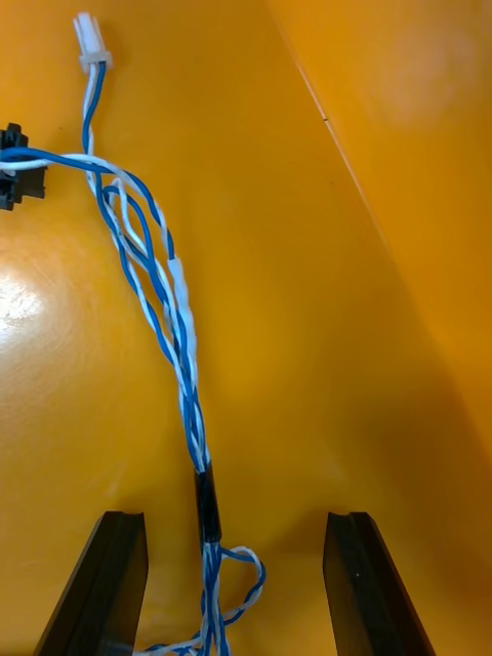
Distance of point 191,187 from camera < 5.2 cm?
no
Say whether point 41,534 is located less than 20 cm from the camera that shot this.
yes
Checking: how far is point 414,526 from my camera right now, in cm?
10.7
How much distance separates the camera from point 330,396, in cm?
9.8
